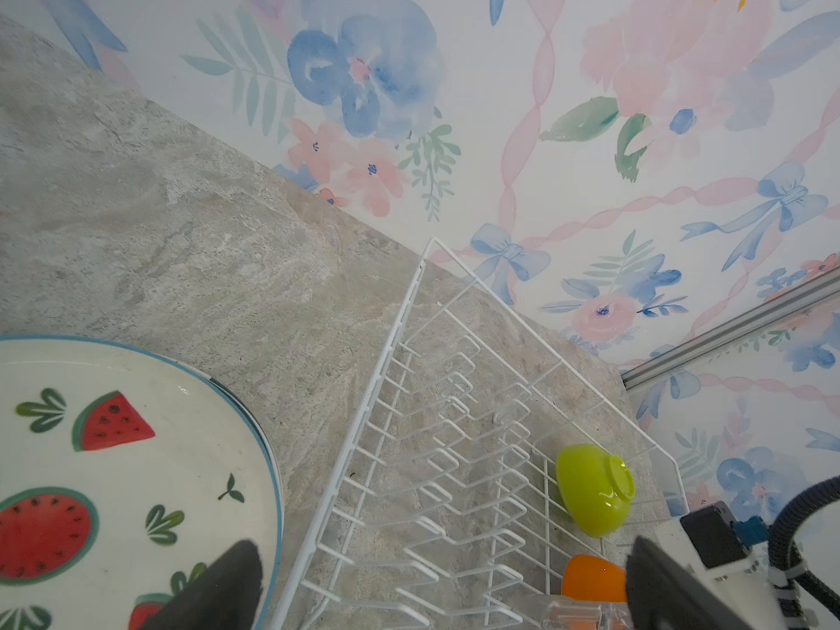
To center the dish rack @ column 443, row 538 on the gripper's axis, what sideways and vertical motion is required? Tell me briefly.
You'd move 0.2 centimeters right and 20.7 centimeters down.

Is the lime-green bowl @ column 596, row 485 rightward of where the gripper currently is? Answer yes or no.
Yes.

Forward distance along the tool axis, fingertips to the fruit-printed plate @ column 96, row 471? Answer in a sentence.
The remaining forward travel before the fingers are even with the fruit-printed plate is 9.3 centimeters.

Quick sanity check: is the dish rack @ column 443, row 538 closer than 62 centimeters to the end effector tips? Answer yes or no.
Yes.

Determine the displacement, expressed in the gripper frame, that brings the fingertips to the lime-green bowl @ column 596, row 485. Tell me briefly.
Move 18.8 centimeters right, 25.8 centimeters down and 27.1 centimeters forward.

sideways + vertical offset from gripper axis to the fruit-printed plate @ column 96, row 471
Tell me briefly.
Shift 18.5 centimeters left and 5.9 centimeters down.

